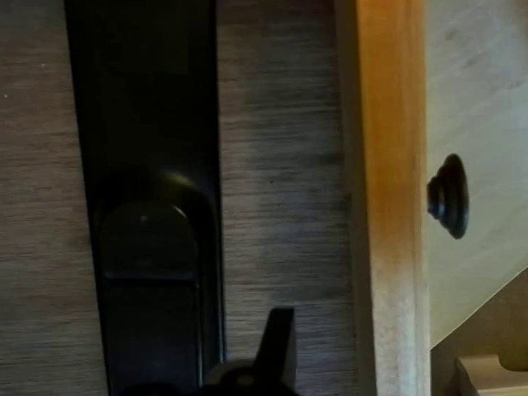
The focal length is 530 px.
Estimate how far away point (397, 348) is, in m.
0.14
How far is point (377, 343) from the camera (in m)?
0.14
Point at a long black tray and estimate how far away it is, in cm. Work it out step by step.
Pixel: (154, 104)
Edges: (86, 199), (219, 195)
Span in pixels = sqrt((219 - 86)^2 + (199 - 195)^2) = 133 px
Real span: about 4.7 cm
Depth = focal length * real span / span in pixels = 530 * 4.7 / 133 = 18.7 cm
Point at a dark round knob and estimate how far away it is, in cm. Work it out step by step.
Pixel: (448, 196)
Edges: (446, 157), (449, 233)
Span in pixels = sqrt((449 - 446)^2 + (233 - 157)^2) = 76 px
Real span: about 2.7 cm
Depth = focal length * real span / span in pixels = 530 * 2.7 / 76 = 18.8 cm
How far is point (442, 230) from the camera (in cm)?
44.7
